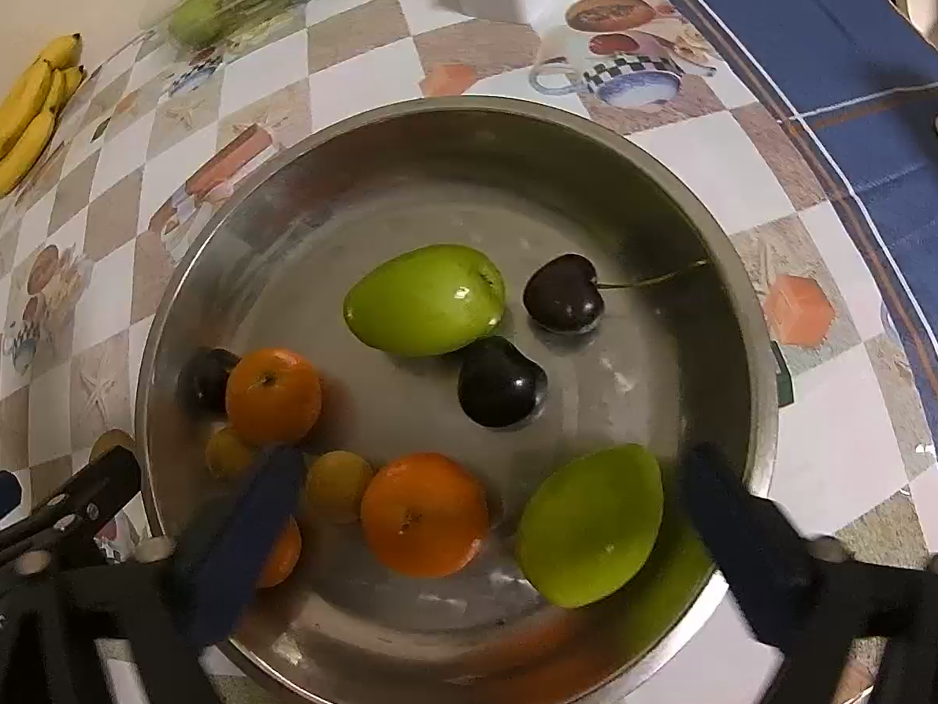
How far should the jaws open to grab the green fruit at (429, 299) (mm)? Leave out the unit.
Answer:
35
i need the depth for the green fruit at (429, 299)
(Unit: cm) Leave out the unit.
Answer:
15.2
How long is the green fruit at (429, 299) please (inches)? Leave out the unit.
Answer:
2.2
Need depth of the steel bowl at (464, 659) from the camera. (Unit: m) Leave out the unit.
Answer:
0.135
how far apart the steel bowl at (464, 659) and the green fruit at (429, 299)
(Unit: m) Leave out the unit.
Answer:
0.124
